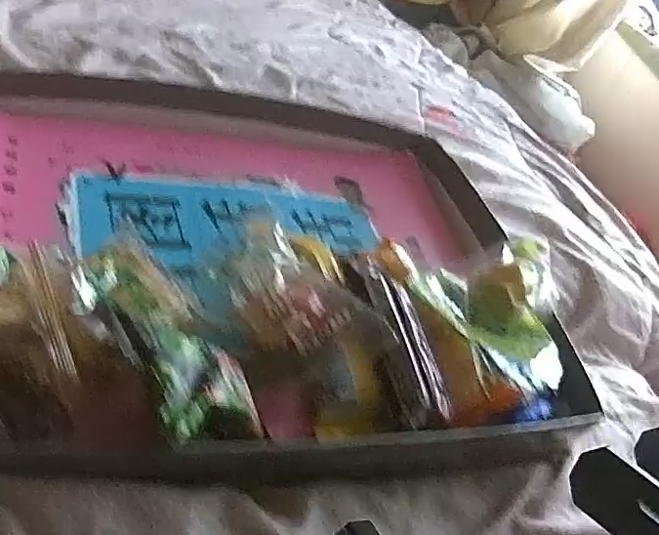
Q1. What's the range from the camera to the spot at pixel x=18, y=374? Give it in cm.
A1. The camera is 16.7 centimeters from the spot at pixel x=18, y=374.

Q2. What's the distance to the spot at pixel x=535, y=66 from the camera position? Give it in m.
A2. Close to 1.501 meters.

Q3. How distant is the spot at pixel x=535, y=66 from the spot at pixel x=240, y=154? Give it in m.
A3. They're about 1.394 meters apart.

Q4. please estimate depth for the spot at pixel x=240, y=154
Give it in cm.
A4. 35.0 centimeters or so.

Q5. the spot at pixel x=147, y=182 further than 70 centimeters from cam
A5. no

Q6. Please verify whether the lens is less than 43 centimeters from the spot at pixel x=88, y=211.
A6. yes

